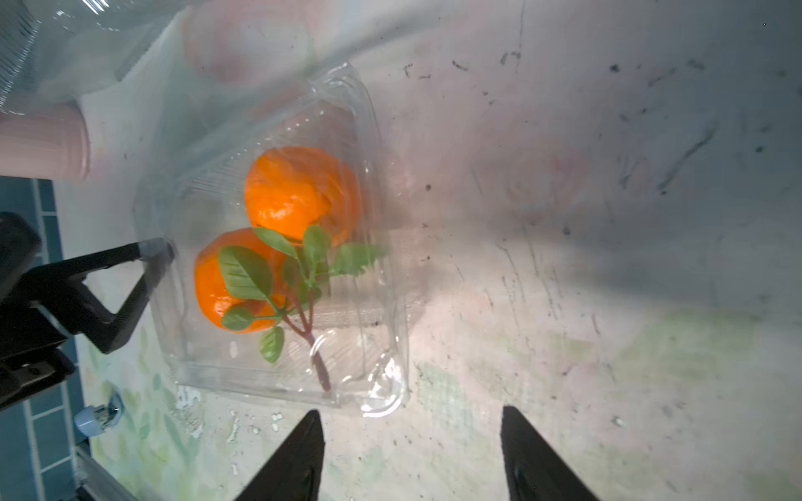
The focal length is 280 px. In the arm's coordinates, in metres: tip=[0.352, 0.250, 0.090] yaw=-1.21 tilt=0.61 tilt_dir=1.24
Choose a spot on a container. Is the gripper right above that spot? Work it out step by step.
Container: pixel (371, 383)
Where the gripper would land: (469, 341)
Error right in the image: about -0.067 m
Error up in the image: about -0.039 m
Image right, in the arm's axes = (cos(yaw), sin(yaw)) = (cos(-1.21), sin(-1.21)) = (0.353, -0.936)
Image up, in the arm's axes = (-sin(yaw), cos(yaw)) = (0.936, 0.353)
Move = error right * image right + error up * image up = -0.067 * (0.353, -0.936) + (-0.039) * (0.936, 0.353) = (-0.060, 0.049) m
Target = tip + move = (0.352, 0.250) + (-0.060, 0.049) = (0.292, 0.299) m
Distance to move = sqrt((-0.060)^2 + 0.049^2) = 0.077 m
Lined up (within 0.02 m)? 0.077 >= 0.02, so no
